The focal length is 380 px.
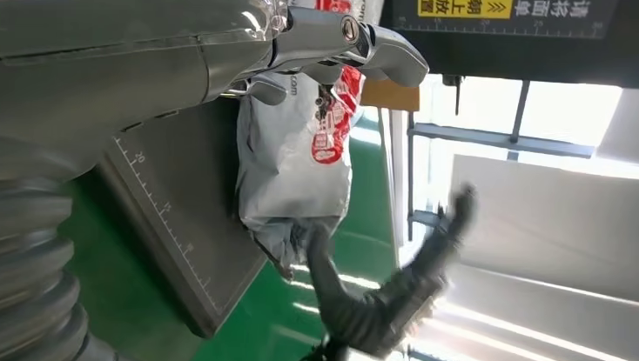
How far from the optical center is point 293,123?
11.10 inches

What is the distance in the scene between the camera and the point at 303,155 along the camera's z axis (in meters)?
0.300

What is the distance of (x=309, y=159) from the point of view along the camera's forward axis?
304 mm

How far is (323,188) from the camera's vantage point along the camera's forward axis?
325 millimetres

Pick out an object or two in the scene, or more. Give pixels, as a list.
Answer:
- platform (168, 223)
- package (294, 161)

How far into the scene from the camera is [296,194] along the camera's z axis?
31.9 centimetres
